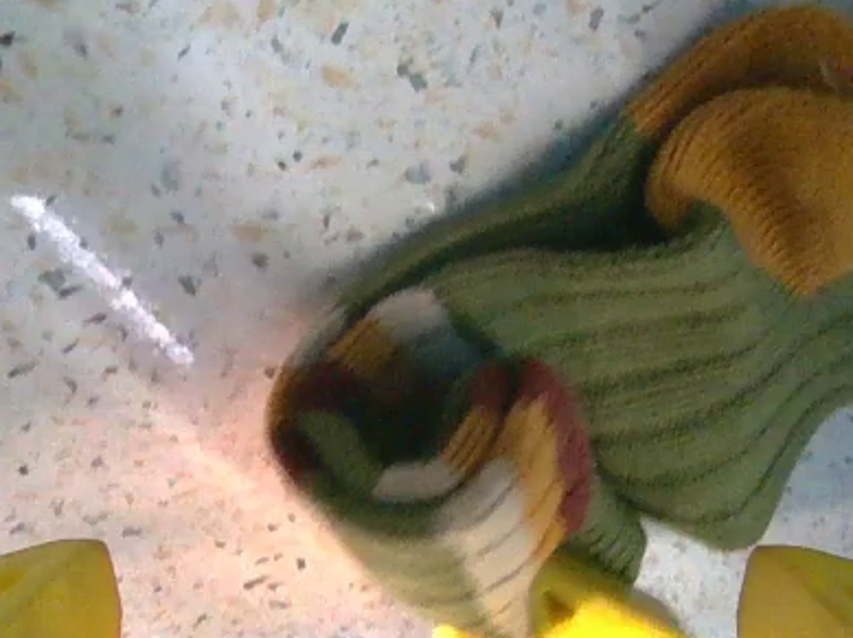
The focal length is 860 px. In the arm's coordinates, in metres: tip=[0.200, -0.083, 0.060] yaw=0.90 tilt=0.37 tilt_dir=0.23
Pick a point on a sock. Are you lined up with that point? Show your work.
Sock: at (430, 406)
Going straight down, the gripper lands at: (348, 346)
Offset right in the image: about 0.012 m
Offset up in the image: about -0.013 m
Image right, in the arm's axes = (cos(yaw), sin(yaw)) = (cos(0.90), sin(0.90)) = (0.622, 0.783)
Image up, in the arm's axes = (-sin(yaw), cos(yaw)) = (-0.783, 0.622)
Move = offset right * image right + offset up * image up = 0.012 * (0.622, 0.783) + (-0.013) * (-0.783, 0.622) = (0.018, 0.001) m
Target = tip + move = (0.200, -0.083) + (0.018, 0.001) = (0.218, -0.082) m
Distance to move = sqrt(0.018^2 + 0.001^2) = 0.018 m
Lined up (within 0.02 m)? 0.018 < 0.02, so yes
